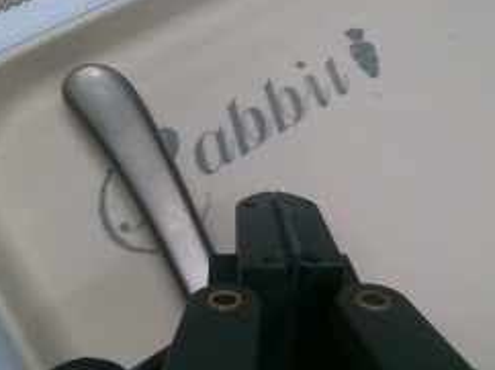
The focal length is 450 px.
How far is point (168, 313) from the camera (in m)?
0.106
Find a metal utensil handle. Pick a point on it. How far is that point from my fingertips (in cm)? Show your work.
Where the fingertips would meet: pixel (266, 232), depth ≈ 11.2 cm
Metal utensil handle: pixel (101, 97), depth ≈ 12.4 cm
Forward = object depth - fingertip depth = 12.4 - 11.2 = 1.2 cm
Right of the fingertips ≈ -4.5 cm
Down from the fingertips ≈ -3.8 cm
Total distance = sqrt(forward^2 + right^2 + down^2) = sqrt(1.2^2 + (-4.5)^2 + (-3.8)^2) = 6.0 cm
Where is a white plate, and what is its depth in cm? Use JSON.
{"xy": [471, 158], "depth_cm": 12.9}
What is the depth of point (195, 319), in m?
0.067
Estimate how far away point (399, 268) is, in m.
0.115
